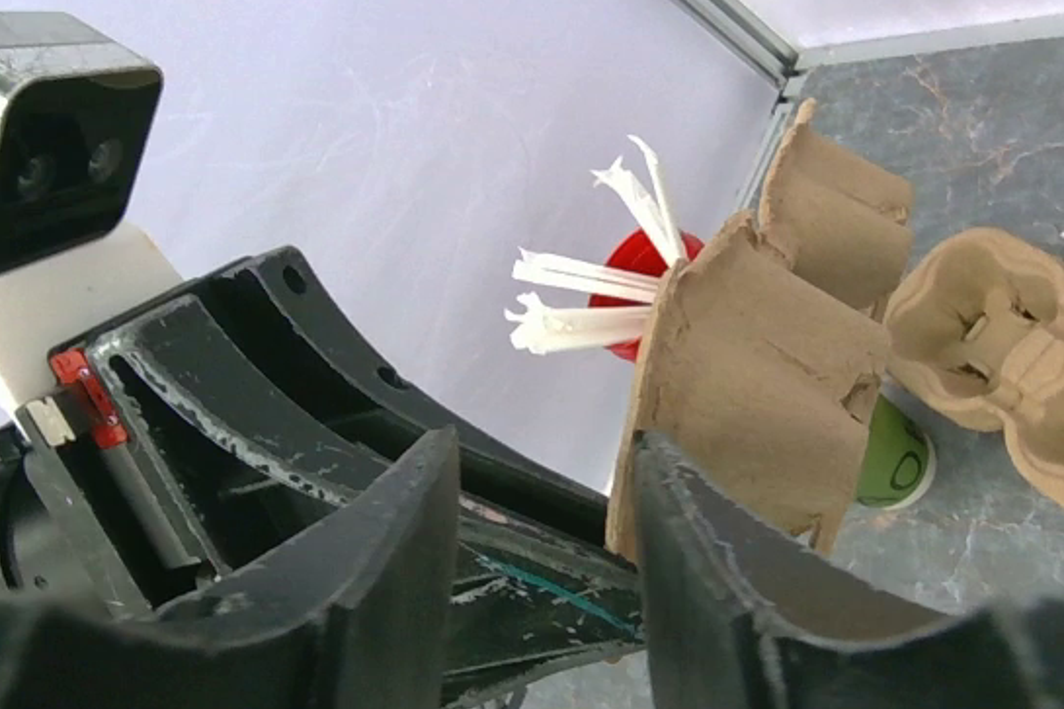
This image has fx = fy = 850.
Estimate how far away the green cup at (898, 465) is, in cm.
55.4
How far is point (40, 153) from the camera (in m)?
0.15
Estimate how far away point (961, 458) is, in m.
0.54
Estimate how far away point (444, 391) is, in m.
0.78
